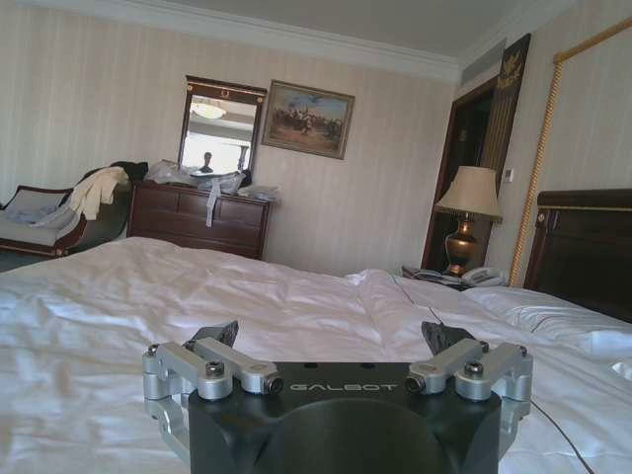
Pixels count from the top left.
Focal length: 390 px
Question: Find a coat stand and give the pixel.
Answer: I don't see the coat stand anywhere in the frame.

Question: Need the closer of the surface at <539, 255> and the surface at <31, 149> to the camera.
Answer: Looks like the surface at <539, 255>.

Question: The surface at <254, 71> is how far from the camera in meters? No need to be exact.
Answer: 3.7 m or so.

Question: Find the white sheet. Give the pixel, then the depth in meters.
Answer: <149, 297>, 1.0 m

